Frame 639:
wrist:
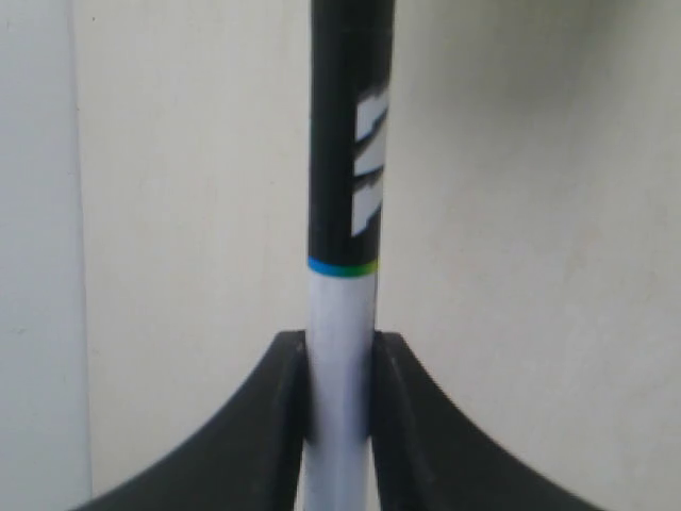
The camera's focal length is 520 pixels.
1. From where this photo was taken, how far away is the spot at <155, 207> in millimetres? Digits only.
294
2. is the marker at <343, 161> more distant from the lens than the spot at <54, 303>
no
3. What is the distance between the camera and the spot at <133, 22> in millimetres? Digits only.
274
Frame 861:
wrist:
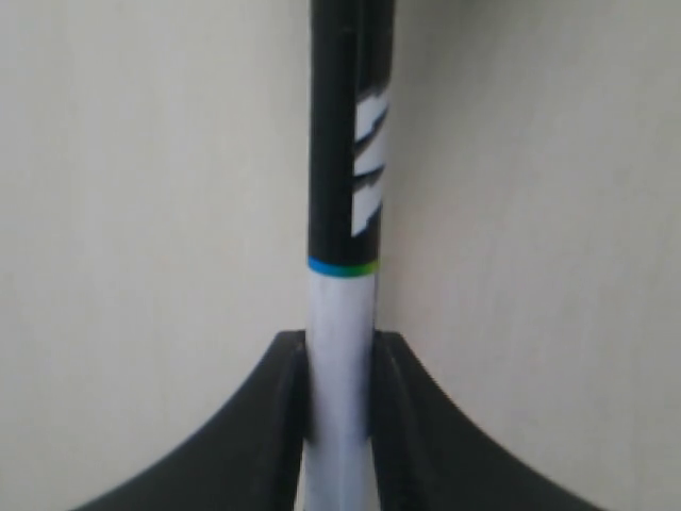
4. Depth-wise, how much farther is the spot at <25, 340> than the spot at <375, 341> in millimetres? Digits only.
154
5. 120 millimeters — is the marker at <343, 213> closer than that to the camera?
yes
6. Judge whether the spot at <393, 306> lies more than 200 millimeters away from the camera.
no
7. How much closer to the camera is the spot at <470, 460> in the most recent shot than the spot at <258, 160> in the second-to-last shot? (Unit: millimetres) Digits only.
155
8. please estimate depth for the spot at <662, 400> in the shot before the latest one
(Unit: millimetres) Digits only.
133
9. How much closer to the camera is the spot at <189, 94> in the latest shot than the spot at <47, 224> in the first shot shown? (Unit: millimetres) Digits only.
209
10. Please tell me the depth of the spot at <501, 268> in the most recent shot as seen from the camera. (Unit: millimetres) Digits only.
113
